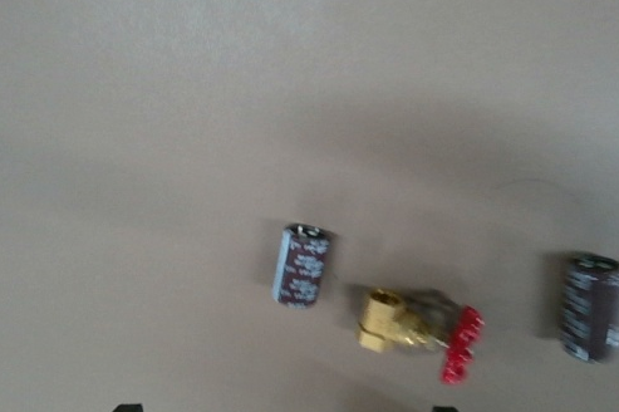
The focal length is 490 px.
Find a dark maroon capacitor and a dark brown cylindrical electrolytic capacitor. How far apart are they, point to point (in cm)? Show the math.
Dark maroon capacitor: at (304, 244), depth ≈ 29.4 cm
Dark brown cylindrical electrolytic capacitor: at (594, 278), depth ≈ 28.8 cm
Difference in the image plane ≈ 17.4 cm
Depth difference = 29.4 − 28.8 = 0.6 cm
Total distance = √(difference in the image plane² + depth difference²) = √(17.4² + 0.6²) = 17.4 cm
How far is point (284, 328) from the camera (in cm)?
34.3
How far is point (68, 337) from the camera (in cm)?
35.8
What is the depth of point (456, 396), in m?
0.35
